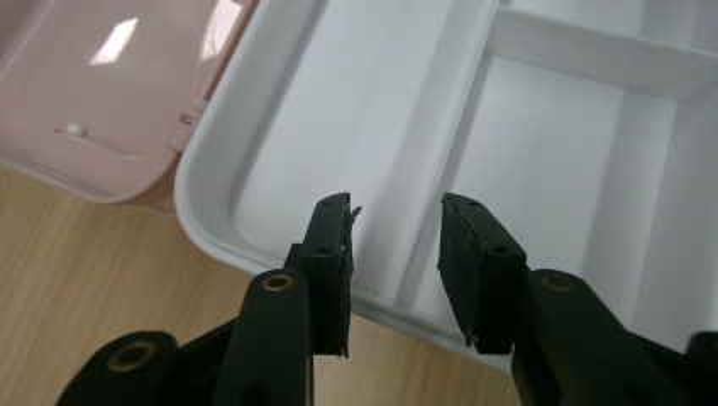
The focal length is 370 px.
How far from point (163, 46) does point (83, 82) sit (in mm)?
43

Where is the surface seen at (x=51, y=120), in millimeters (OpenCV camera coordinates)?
(-148, -40, 176)

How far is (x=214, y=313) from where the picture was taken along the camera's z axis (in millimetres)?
235

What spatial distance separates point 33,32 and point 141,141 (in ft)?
0.33

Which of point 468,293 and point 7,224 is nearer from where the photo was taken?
point 468,293

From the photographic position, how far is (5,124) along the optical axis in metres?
0.18

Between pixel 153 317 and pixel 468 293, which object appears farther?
pixel 153 317

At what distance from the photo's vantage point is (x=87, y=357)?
23.6 cm

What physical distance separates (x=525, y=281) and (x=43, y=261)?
12.35 inches

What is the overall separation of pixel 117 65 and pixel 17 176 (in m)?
0.17

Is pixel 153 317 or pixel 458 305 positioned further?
pixel 153 317

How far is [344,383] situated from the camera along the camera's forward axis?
21.8 cm

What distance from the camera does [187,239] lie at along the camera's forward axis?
248 millimetres

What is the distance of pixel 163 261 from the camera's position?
246 mm

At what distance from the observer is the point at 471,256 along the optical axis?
0.08m

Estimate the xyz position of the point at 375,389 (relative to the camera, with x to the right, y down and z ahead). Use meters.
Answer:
(0.009, 0.110, 0.216)

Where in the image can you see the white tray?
[280,159]

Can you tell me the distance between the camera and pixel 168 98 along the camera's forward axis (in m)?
0.17
